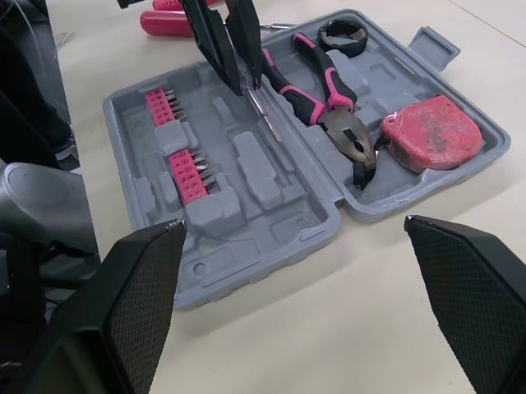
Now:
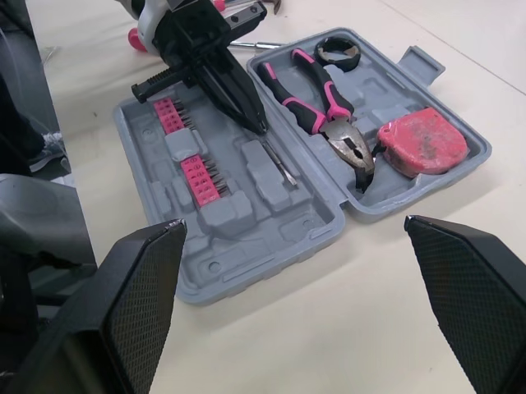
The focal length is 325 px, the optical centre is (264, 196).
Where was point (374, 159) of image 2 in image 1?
[376, 152]
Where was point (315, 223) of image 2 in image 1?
[309, 222]
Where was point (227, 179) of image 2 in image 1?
[216, 174]
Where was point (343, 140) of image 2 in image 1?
[343, 132]
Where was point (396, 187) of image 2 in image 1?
[400, 183]
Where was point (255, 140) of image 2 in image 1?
[248, 132]
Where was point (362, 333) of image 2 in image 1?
[355, 345]
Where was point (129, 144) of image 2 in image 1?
[117, 137]
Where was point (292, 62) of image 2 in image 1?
[293, 48]
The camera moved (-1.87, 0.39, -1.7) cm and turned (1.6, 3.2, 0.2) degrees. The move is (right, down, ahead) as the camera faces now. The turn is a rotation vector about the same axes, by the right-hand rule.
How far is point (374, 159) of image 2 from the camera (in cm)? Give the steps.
Match in image 1: (376, 152)
Lens distortion: small
With the camera's turn undone = (376, 152) rotated by (-1.6, -3.2, -0.2) degrees = (356, 162)
Parallax in x = 356 - 374 = -18 px
Pixels from centre = 356 - 264 = 92 px
Depth = (focal length · move right - pixels from centre · move ahead) / parallax = (325 · (-1.87) - 92 · (-1.7)) / (-18) = (-607.75 - (-156.4)) / (-18) = -451.35 / (-18) = 25.1 cm
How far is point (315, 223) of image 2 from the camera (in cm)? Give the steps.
Match in image 1: (309, 222)
Lens distortion: small
With the camera's turn undone = (309, 222) rotated by (-1.6, -3.2, -0.2) degrees = (291, 231)
Parallax in x = 291 - 315 = -24 px
Pixels from centre = 291 - 264 = 27 px
Depth = (focal length · move right - pixels from centre · move ahead) / parallax = (325 · (-1.87) - 27 · (-1.7)) / (-24) = (-607.75 - (-45.9)) / (-24) = -561.85 / (-24) = 23.4 cm
